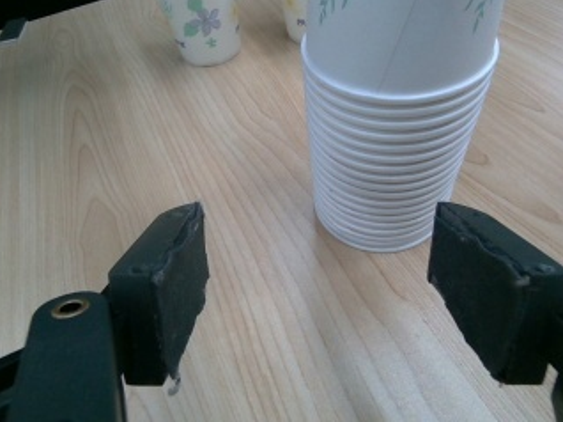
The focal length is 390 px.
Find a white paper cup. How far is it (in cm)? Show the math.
Location: (204, 18)
Endpoints: (172, 31), (238, 31)
Span in pixels = 238 - 172 = 66 px
Real span ≈ 5.2 cm
Distance from the camera = focal length × real span / span in pixels = 390 × 5.2 / 66 = 30.7 cm
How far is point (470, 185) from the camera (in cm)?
21.8
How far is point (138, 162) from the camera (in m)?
0.260
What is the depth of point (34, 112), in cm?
31.3
